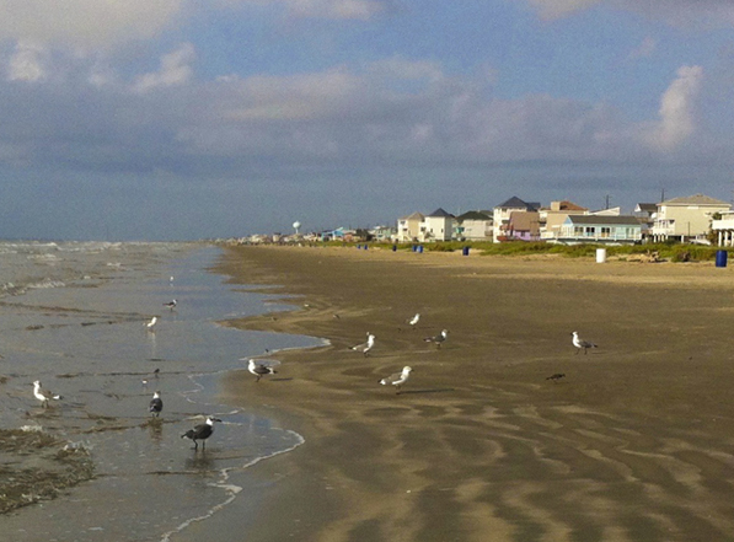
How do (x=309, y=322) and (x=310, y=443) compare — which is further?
(x=309, y=322)

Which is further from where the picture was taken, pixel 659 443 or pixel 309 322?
pixel 309 322

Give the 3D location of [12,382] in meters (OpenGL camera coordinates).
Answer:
(-5.80, -1.84, -18.92)

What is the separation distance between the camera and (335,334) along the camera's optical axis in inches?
1131

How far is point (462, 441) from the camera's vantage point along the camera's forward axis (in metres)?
13.4

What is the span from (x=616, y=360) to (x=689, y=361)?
1252 mm

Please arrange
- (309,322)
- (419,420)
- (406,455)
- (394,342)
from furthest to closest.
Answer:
(309,322) > (394,342) > (419,420) > (406,455)

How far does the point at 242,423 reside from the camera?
599 inches

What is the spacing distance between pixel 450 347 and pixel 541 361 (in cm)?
374

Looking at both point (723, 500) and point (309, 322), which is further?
point (309, 322)

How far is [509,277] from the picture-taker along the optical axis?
6205 centimetres

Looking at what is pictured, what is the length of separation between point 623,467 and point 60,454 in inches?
239

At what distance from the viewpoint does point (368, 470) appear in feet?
38.9

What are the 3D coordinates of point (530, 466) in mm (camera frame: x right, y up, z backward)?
(1641, -1977, -11793)

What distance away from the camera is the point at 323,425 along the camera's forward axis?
1485 centimetres

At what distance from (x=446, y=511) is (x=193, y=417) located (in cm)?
653

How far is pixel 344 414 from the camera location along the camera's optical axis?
15712mm

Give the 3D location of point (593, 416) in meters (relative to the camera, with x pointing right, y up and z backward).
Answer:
(2.83, -1.84, -14.79)

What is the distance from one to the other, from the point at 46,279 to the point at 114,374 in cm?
4273

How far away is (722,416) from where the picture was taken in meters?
14.4

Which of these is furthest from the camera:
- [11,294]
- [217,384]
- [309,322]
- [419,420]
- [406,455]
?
[11,294]

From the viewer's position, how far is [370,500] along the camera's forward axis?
1039 centimetres

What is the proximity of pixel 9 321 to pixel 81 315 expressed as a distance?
322 cm
